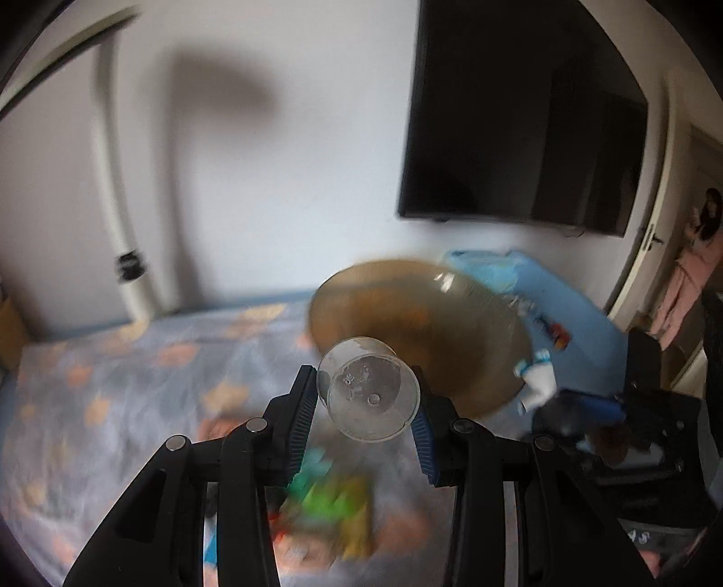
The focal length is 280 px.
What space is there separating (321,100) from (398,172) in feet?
0.515

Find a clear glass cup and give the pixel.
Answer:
[368, 395]

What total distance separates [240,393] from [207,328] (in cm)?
10.1

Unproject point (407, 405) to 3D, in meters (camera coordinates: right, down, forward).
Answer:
(0.019, 0.039, 0.098)

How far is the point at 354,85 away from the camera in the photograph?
0.281m

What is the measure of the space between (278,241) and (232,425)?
10.05 inches

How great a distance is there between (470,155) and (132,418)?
50.1cm

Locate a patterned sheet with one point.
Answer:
[113,384]

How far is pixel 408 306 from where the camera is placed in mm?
410

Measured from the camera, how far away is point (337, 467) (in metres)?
0.224

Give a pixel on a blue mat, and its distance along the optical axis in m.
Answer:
(574,316), 0.391 m

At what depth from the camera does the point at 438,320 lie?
395 millimetres

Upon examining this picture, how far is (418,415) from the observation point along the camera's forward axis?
0.094 meters

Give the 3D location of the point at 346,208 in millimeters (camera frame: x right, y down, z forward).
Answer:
(-16, -136, 389)

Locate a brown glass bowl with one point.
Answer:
(420, 334)

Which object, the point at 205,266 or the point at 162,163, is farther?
the point at 205,266

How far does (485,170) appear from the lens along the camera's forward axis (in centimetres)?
30.8

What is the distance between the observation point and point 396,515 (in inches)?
7.34

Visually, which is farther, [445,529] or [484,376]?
[484,376]

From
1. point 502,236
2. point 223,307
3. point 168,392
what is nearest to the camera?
point 168,392

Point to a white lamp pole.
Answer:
[117,190]

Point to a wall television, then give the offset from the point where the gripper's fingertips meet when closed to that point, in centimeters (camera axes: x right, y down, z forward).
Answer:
(520,122), offset (22.4, -28.3, 14.5)

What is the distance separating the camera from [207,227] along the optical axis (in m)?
0.330
